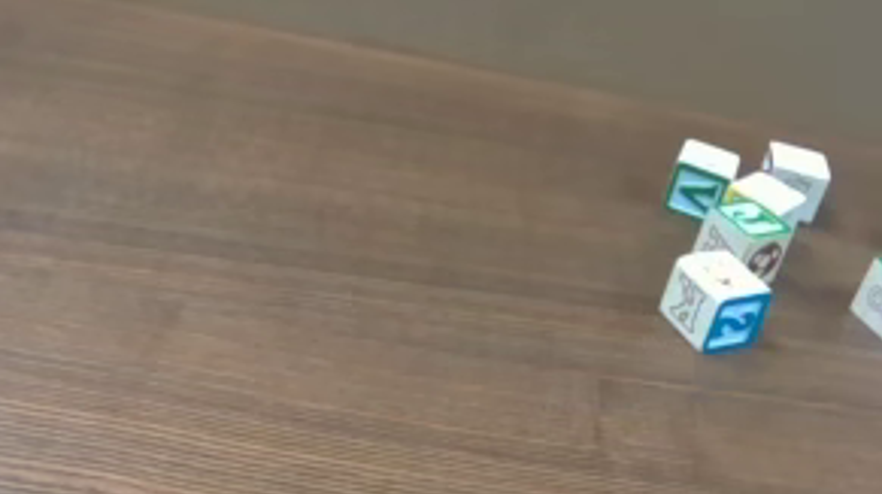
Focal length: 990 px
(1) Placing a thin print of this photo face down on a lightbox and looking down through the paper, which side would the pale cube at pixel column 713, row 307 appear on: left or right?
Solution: Left
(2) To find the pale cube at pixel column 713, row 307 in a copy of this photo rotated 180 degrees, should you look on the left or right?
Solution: Left
